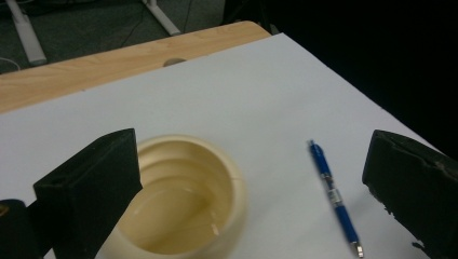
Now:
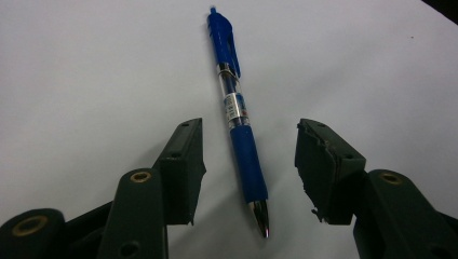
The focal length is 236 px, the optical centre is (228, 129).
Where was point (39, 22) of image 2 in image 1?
[235, 146]
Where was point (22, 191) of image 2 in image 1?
[257, 232]
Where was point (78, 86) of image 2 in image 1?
[262, 182]
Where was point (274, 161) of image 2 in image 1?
[356, 223]
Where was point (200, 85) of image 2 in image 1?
[314, 182]
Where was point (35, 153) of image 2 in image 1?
[256, 215]
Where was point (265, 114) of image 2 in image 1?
[347, 199]
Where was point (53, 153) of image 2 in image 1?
[263, 215]
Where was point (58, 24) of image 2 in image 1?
[243, 147]
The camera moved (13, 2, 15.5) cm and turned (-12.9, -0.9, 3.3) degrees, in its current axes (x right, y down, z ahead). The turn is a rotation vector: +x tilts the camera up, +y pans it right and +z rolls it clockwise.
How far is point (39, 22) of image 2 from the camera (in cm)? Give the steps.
In image 1: (235, 146)
Lens distortion: small
With the camera's turn undone = (235, 146) rotated by (12.9, 0.9, -3.3) degrees = (238, 92)
Shift in x = 238 − 39 = 199 px
Pixels from centre = 238 − 228 = 10 px
Depth = (focal length × move right − pixels from centre × move ahead) ÷ shift = (236 × 13 − 10 × 15.5) ÷ 199 = (3068 − 155) ÷ 199 = 2913 ÷ 199 = 14.6 cm
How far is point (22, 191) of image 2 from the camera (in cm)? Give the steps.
In image 1: (257, 232)
Lens distortion: small
With the camera's turn undone = (257, 232) rotated by (12.9, 0.9, -3.3) degrees = (263, 172)
Shift in x = 263 − 22 = 241 px
Pixels from centre = 263 − 228 = 35 px
Depth = (focal length × move right − pixels from centre × move ahead) ÷ shift = (236 × 13 − 35 × 15.5) ÷ 241 = (3068 − 542.5) ÷ 241 = 2525.5 ÷ 241 = 10.5 cm
